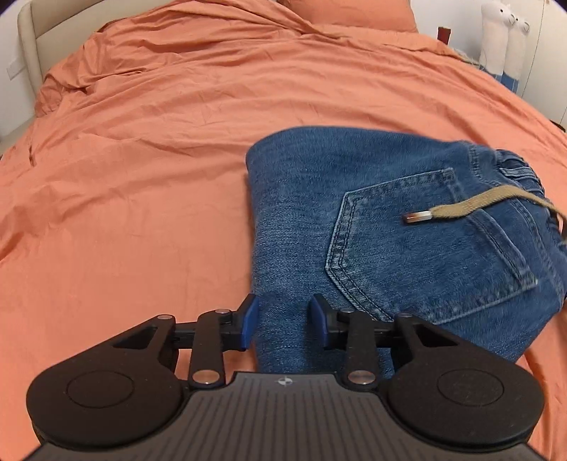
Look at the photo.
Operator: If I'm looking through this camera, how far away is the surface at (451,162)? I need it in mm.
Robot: Approx. 206mm
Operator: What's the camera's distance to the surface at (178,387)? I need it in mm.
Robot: Approx. 53mm
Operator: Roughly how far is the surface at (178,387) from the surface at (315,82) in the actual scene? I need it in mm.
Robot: Approx. 477mm
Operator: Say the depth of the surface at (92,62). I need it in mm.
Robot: Approx. 546mm
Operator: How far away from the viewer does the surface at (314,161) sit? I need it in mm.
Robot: Approx. 206mm
